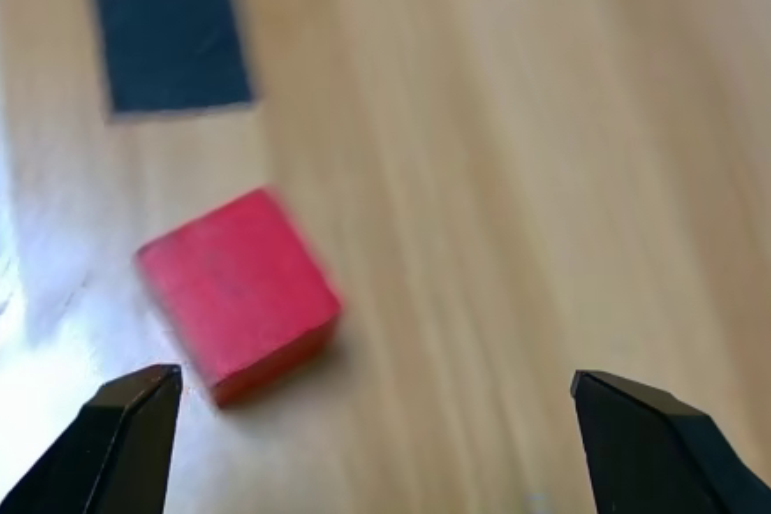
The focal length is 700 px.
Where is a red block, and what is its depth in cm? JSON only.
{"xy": [249, 301], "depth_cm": 17.7}
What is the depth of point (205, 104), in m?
0.223
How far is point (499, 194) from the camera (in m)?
0.224
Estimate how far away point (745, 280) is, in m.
0.224
